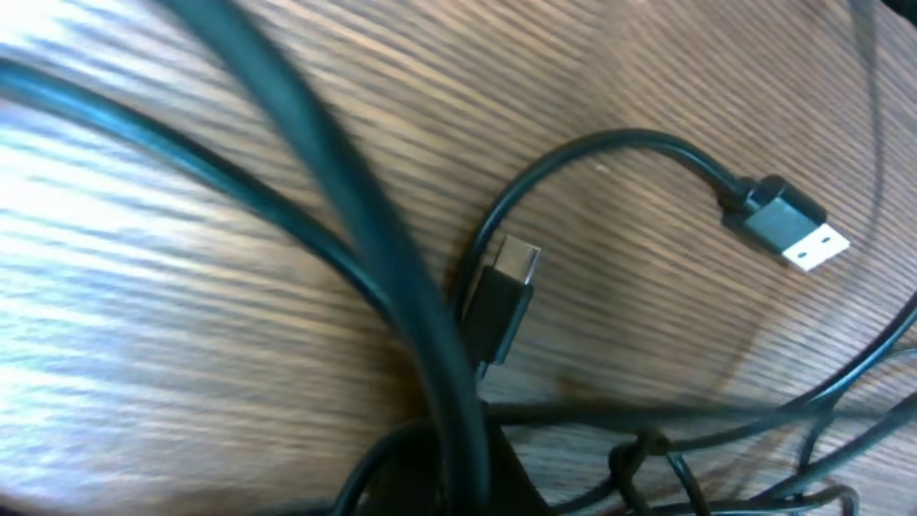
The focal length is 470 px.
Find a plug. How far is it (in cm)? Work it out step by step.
Location: (775, 217)
Endpoints: (765, 250), (804, 195)
Apparent size = sqrt((804 - 765)^2 + (250 - 195)^2) = 67 px
Actual size ≈ 1.6 cm
Depth = focal length * actual size / apparent size = 470 * 1.6 / 67 = 11.2 cm
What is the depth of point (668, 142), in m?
0.102
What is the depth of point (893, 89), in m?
0.127
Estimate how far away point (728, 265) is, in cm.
12.0
